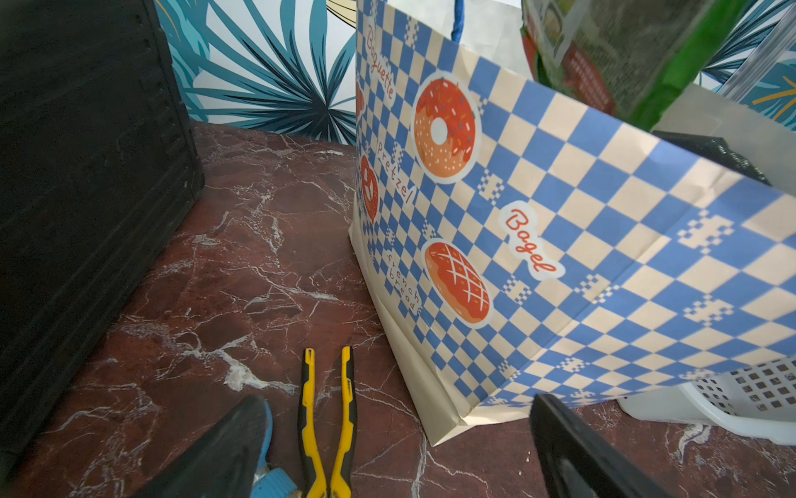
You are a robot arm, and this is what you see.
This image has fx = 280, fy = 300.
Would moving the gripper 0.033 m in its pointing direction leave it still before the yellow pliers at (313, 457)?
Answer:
yes
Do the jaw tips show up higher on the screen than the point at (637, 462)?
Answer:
Yes.
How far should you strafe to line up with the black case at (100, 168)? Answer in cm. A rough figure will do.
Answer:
It's 24 cm to the left.
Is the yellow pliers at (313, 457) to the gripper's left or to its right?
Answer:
It's left for the yellow pliers at (313, 457).
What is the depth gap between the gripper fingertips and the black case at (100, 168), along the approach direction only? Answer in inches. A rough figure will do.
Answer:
7 in ahead.
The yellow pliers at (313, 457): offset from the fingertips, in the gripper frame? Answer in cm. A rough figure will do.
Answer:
Shift 7 cm to the left, 16 cm down and 7 cm forward.
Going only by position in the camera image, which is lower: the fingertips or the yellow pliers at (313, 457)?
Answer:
In the camera image, the yellow pliers at (313, 457) appears lower than the fingertips.
